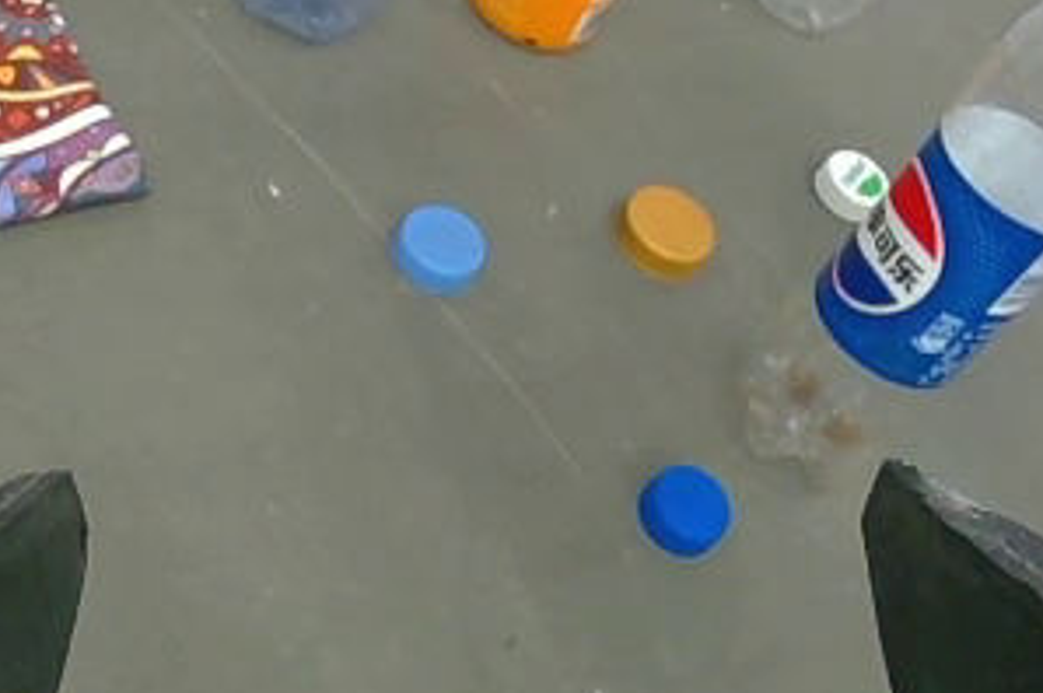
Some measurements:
**Question:** Give the depth of the blue cap @ <687, 509> relative to the camera. Answer in inches. Tell me briefly.
**Answer:** Relative to the camera, the blue cap @ <687, 509> sits at a depth of 18.5 inches.

**Question:** Judging by the image, how wide do you think the blue cap @ <687, 509> is? Answer in inches. Tell me briefly.
**Answer:** The blue cap @ <687, 509> is approximately 1.2 inches in width.

**Question:** How far off is the white cap @ <848, 183> from the blue cap @ <687, 509>? Answer in inches. Tell me briefly.
**Answer:** Measured point to point, the blue cap @ <687, 509> and the white cap @ <848, 183> are 8.1 inches apart.

**Question:** Find the depth of the white cap @ <848, 183>. Answer in inches. Tell me briefly.
**Answer:** Seen from the camera, the white cap @ <848, 183> lies at a depth of 23.8 inches.

**Question:** How far does the orange cap @ <663, 222> lie from the point of view of this shot? Answer in inches. Tell me briefly.
**Answer:** Seen from the camera, the orange cap @ <663, 222> lies at a depth of 21.5 inches.

